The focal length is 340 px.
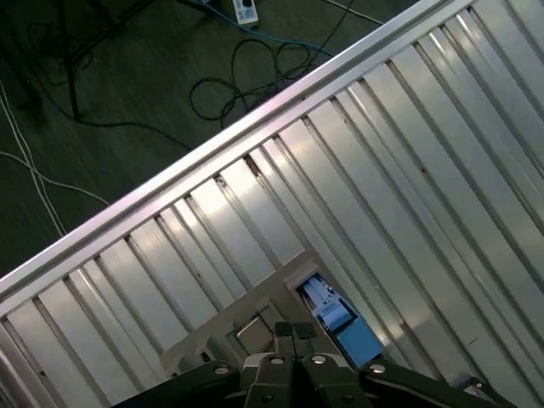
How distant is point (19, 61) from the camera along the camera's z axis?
1199mm

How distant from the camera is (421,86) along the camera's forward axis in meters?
0.393

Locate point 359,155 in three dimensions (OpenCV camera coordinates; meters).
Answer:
(0.102, -0.060, 0.387)

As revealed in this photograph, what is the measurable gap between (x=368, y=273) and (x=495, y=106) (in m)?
0.250

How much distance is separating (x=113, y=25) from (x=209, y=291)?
47.22 inches

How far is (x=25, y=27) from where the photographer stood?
120.3cm

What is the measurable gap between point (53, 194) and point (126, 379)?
1051mm

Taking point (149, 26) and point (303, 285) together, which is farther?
point (149, 26)

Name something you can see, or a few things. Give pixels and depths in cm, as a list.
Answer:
- slatted table (442, 170): 39.0 cm

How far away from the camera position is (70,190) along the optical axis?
1.187 meters

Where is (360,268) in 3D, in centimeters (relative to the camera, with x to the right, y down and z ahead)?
(10.3, 6.8, 38.2)

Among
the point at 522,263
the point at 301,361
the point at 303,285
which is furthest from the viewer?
the point at 522,263

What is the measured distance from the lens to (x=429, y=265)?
385 millimetres

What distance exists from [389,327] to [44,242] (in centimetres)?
122.4

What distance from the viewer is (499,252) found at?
1.274 feet

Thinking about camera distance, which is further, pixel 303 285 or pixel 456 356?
pixel 456 356

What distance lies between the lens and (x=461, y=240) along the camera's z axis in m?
0.388

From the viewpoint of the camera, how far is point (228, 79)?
1223 mm
